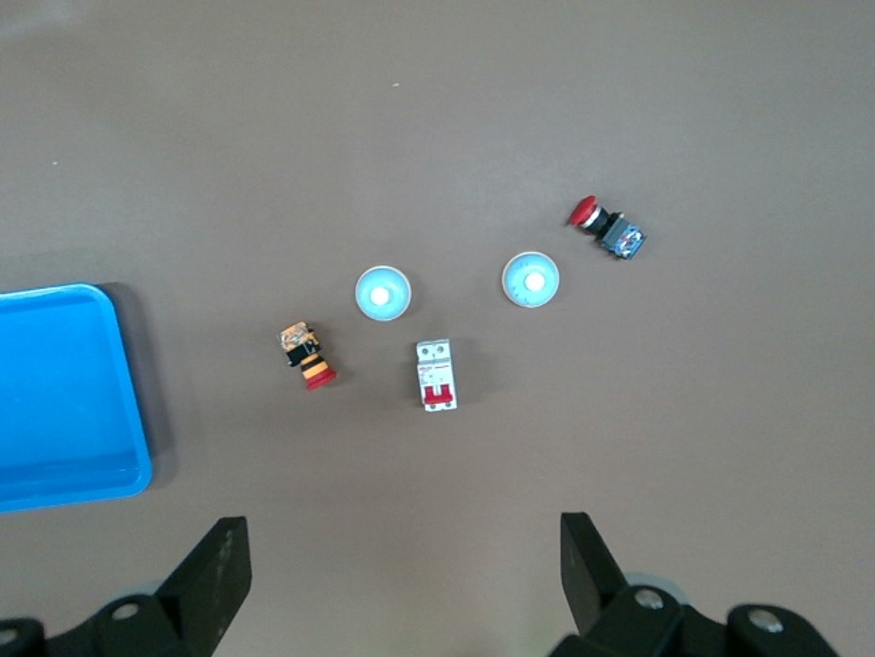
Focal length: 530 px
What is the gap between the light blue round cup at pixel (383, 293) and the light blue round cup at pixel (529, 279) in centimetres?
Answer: About 10 centimetres.
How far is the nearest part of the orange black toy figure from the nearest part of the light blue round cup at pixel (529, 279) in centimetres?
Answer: About 22 centimetres.
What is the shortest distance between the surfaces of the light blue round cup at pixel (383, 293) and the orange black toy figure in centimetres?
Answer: About 6 centimetres.
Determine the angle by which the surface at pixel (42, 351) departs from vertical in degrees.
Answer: About 89 deg.
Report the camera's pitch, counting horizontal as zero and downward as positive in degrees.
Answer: About 80 deg.
